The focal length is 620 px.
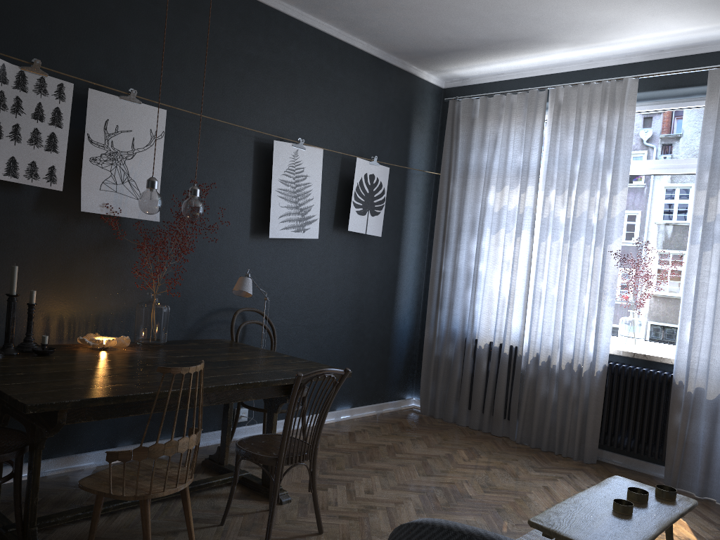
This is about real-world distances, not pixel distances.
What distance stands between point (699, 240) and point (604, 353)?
100cm

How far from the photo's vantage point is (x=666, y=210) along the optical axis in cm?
460

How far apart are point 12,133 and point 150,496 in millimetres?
1890

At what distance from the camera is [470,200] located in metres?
5.26

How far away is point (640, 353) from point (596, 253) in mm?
771

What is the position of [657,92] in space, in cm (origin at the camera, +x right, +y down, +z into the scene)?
(215, -136, 451)

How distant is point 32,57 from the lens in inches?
123

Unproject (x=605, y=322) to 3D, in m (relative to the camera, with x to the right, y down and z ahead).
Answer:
(1.75, 0.30, 4.46)

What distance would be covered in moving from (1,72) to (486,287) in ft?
12.0

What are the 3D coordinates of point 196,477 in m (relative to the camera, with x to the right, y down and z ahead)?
(-0.92, 1.11, 3.51)

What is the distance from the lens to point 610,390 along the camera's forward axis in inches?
177

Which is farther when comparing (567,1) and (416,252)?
(416,252)

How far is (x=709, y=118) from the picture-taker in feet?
13.4

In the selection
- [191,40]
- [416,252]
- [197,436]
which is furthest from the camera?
[416,252]

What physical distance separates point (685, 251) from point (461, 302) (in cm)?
172

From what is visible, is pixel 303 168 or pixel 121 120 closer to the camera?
pixel 121 120

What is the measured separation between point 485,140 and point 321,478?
3.09 m

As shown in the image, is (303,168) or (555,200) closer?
(303,168)

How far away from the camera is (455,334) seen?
17.6 feet

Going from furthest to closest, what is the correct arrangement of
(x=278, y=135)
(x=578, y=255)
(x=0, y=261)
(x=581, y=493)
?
(x=578, y=255) → (x=278, y=135) → (x=0, y=261) → (x=581, y=493)

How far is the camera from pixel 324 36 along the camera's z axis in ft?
15.0

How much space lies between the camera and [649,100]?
186 inches

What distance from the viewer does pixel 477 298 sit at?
523cm
